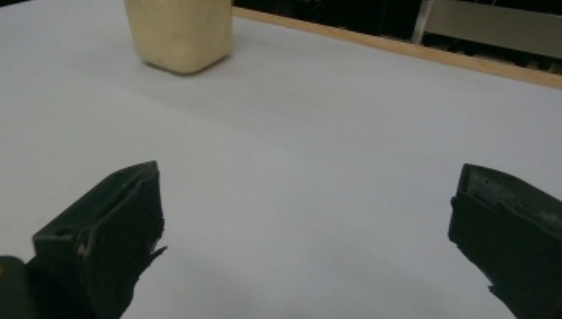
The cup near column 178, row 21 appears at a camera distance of 298 mm.
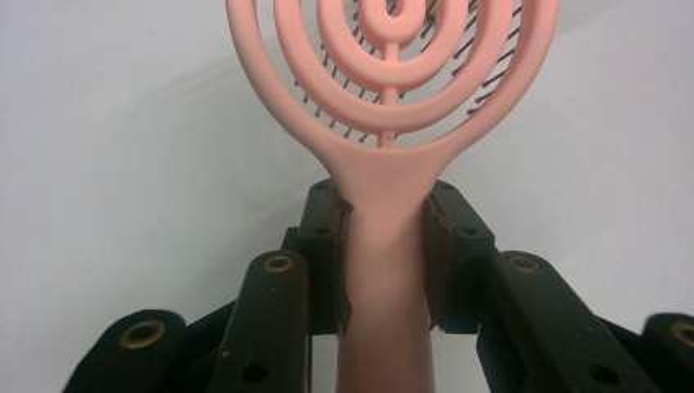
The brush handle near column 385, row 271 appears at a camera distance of 86 mm.
